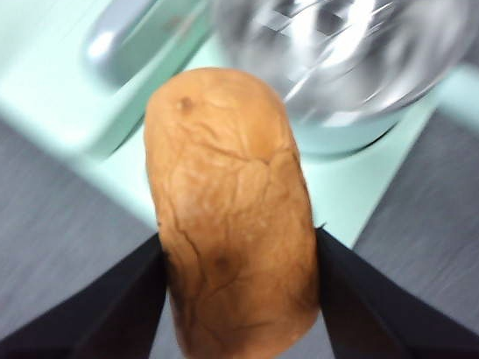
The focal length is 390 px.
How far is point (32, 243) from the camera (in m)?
0.342
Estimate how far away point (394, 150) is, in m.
0.294
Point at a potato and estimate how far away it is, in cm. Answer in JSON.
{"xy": [230, 211], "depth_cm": 10.3}
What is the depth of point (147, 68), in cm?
28.3
